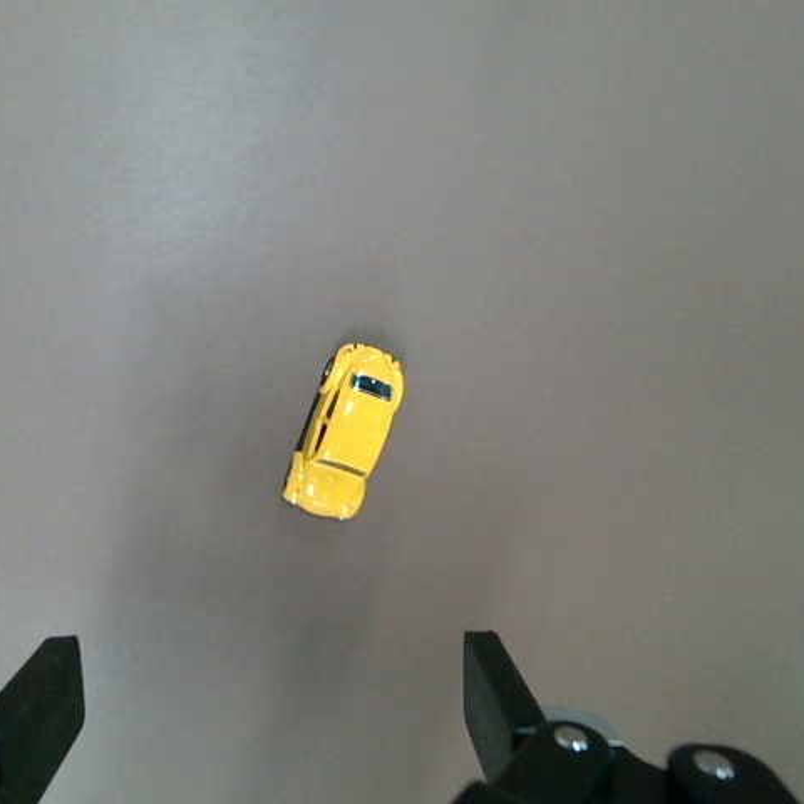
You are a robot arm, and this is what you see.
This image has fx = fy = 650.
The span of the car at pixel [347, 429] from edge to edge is 0.048 meters.
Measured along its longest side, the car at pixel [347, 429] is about 0.107 meters.
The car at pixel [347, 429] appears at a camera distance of 0.374 meters.
